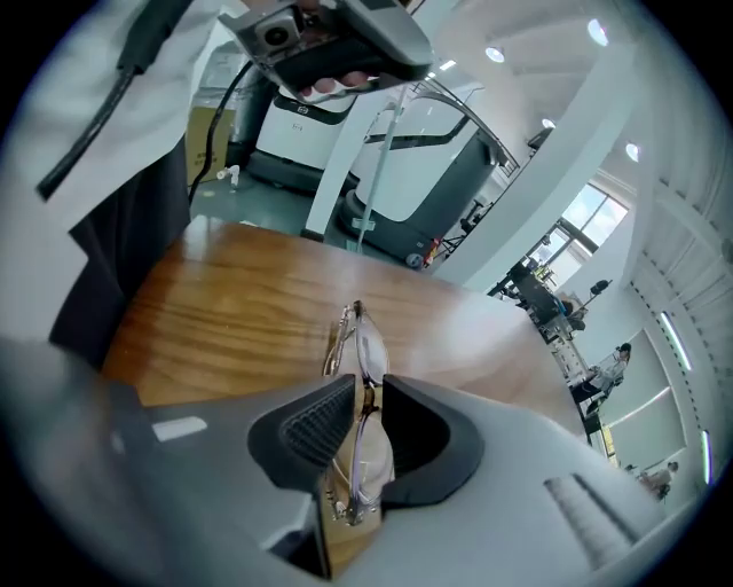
### 13 cm — is the spot at (427, 326) closer than that to the camera? (yes/no)
no

### How far back from the lens is the spot at (463, 210)? Roughly is fine.
100 cm

### What distance separates the spot at (442, 220) from the spot at (251, 171)? Roughly is fine.
146 cm

### What depth would a depth sensor at the camera report for the spot at (504, 247)? Roughly is fine.
72 cm

### whats closer to the camera the spot at (442, 220) or the spot at (386, 273)
the spot at (386, 273)

### Please compute the straight-line distance between the spot at (463, 210) and the spot at (504, 247). Roughly is fine.
43 cm

